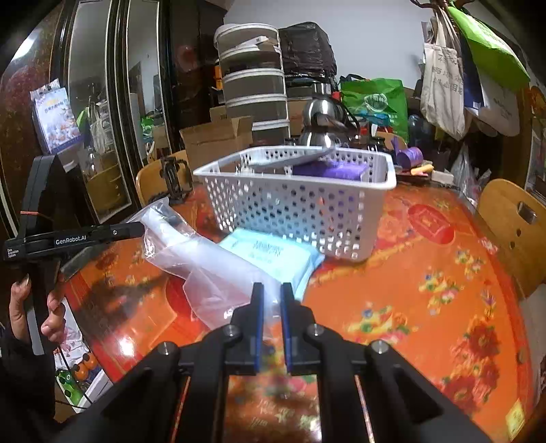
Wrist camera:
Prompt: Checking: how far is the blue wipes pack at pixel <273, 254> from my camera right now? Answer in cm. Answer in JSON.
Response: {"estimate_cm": 26.6}

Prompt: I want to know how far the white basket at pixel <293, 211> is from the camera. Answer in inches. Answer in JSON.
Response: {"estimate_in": 10.4}

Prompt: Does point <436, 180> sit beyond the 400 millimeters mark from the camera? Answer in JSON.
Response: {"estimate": true}

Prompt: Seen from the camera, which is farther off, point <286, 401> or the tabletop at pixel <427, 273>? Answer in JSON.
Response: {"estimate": "tabletop at pixel <427, 273>"}

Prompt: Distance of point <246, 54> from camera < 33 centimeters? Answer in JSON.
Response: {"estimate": false}

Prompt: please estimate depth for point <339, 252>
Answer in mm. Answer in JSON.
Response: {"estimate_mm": 278}

